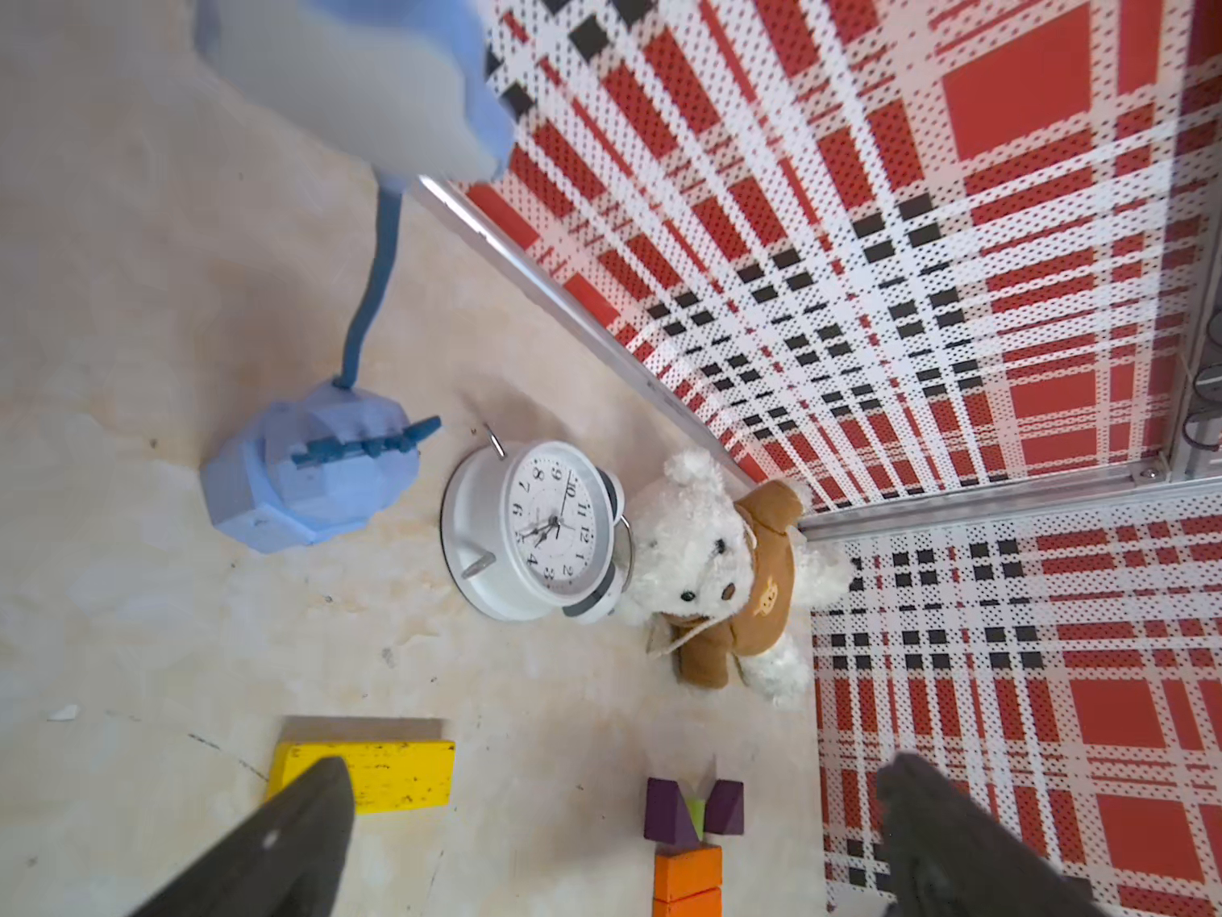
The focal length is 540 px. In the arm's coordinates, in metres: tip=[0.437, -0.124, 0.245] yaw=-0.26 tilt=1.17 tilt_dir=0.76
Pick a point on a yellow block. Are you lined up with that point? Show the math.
Yellow block: at (399, 774)
Spot straight below the gripper: (190, 765)
Gap right in the image ≈ 0.088 m
Gap up in the image ≈ -0.004 m
Image right, in the arm's axes = (cos(yaw), sin(yaw)) = (cos(-0.26), sin(-0.26)) = (0.966, -0.257)
Image up, in the arm's axes = (-sin(yaw), cos(yaw)) = (0.257, 0.966)
Move = gap right × image right + gap up × image up = 0.088 × (0.966, -0.257) + (-0.004) × (0.257, 0.966) = (0.084, -0.026) m
Goal = tip + move = (0.437, -0.124) + (0.084, -0.026) = (0.521, -0.150) m
Length of the move = √(0.084² + (-0.026)²) = 0.088 m
Lined up (within 0.02 m)? 0.088 ≥ 0.02, so no
